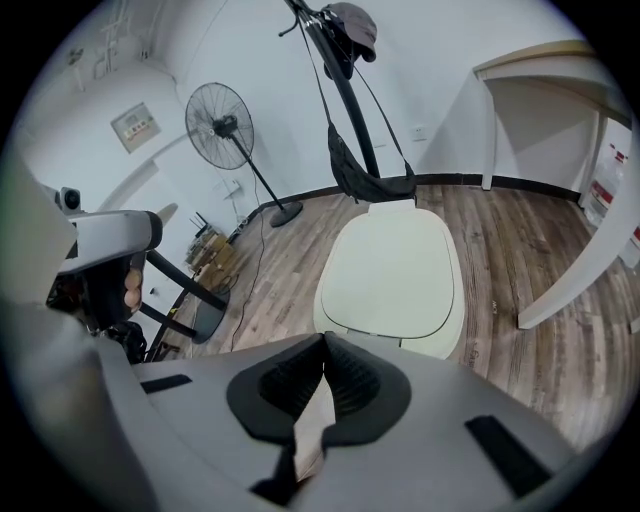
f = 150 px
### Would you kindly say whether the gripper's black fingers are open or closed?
Closed, or nearly so.

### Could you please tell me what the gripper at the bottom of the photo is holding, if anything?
The gripper doesn't appear to be holding anything.

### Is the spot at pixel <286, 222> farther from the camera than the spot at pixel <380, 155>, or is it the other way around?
The spot at pixel <286, 222>

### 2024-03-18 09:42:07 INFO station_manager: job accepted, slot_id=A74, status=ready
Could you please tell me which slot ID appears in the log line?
The slot ID is A74.

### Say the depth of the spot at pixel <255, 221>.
Approximately 207.0 cm

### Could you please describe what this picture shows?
A fisheye view from a gripper shows a room with a wood-look floor, a cream toilet-like seat with its lid down, a black standing fan, a cap and a black bag hanging on a stand, and a white table on the right.

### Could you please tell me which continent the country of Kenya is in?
Kenya is in Africa.

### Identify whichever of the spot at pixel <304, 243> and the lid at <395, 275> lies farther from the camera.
The spot at pixel <304, 243>

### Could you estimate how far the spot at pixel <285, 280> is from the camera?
Approximately 98.8 cm

